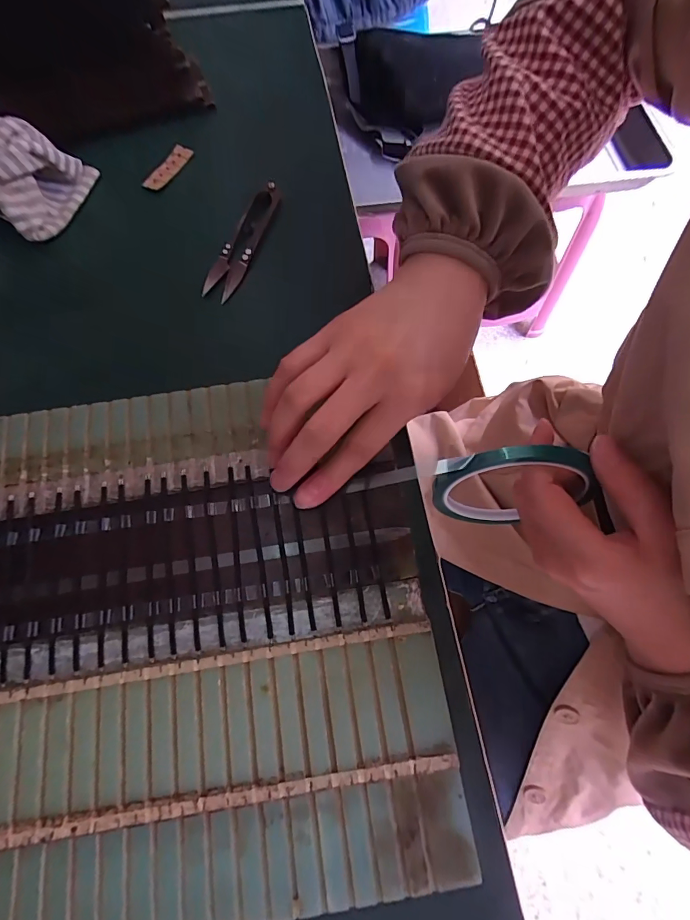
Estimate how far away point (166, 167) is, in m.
0.325
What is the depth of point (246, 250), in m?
0.291
